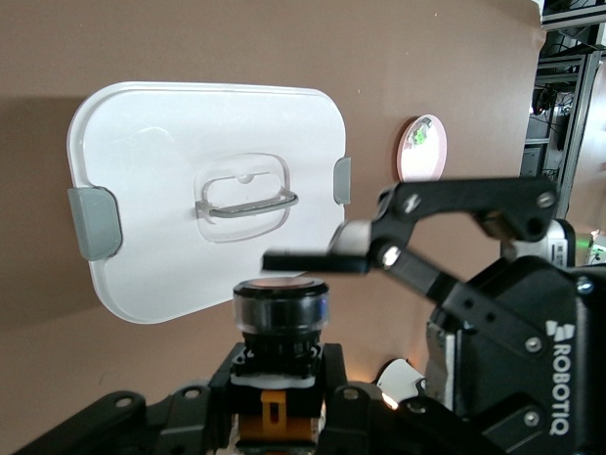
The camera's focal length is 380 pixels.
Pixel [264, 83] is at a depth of 586 mm.
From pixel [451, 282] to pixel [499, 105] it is 1155 mm.
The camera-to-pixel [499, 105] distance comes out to 1103 mm.
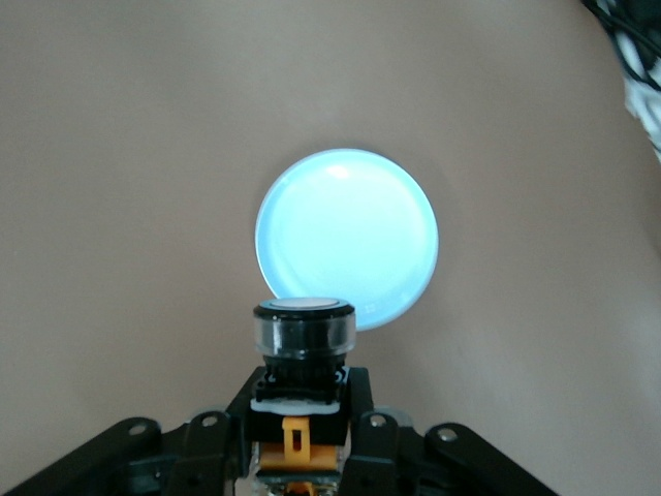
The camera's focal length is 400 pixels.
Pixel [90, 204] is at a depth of 427 mm.
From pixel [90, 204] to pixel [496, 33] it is 454 mm.
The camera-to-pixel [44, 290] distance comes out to 443 mm.
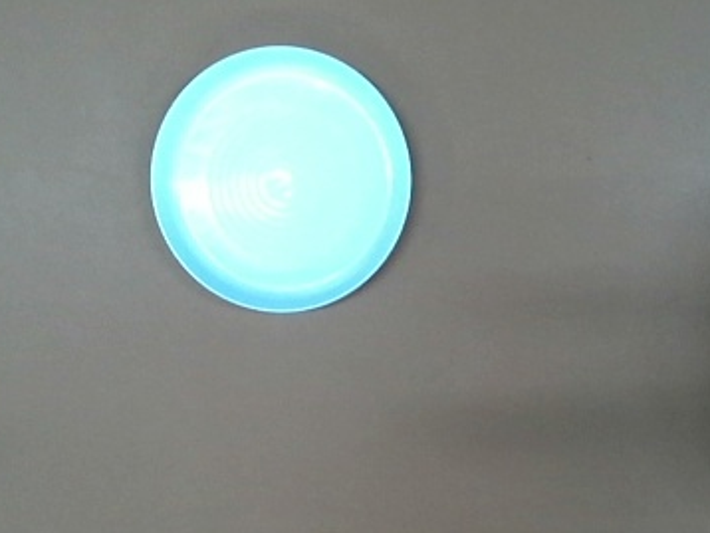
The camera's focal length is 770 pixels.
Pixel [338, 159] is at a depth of 567 mm.
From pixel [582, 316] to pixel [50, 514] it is 440 mm.
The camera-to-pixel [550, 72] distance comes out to 566 mm.
